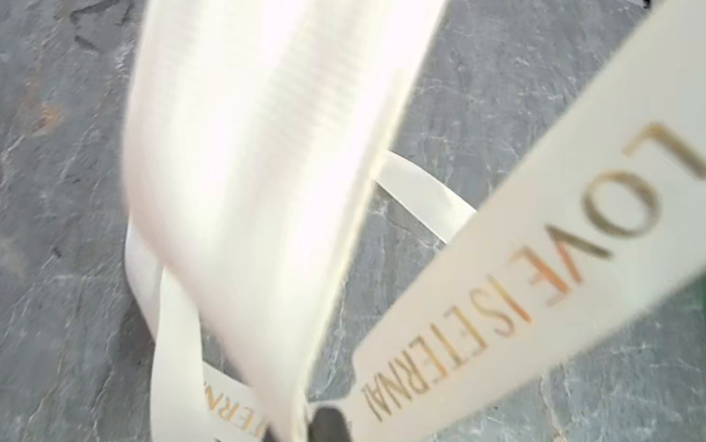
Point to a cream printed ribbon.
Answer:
(317, 2)

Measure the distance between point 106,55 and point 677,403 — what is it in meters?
0.375

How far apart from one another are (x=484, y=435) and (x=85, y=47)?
299 mm

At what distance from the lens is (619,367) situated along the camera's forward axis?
1.194 ft

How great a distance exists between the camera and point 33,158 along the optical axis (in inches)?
12.02

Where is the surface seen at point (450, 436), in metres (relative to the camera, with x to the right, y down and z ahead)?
(0.045, 0.094, 0.319)

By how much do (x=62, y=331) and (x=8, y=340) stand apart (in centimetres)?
2.4

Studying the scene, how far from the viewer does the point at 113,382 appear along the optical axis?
0.280 m

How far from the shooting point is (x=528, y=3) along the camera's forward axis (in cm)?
47.0

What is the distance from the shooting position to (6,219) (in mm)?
290

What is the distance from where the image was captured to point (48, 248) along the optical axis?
29.1cm

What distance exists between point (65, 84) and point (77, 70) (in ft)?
0.037

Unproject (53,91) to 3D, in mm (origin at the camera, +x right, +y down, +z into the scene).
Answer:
(-174, -70, 322)

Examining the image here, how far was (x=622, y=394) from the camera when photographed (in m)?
0.358

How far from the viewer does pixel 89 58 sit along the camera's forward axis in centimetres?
33.7
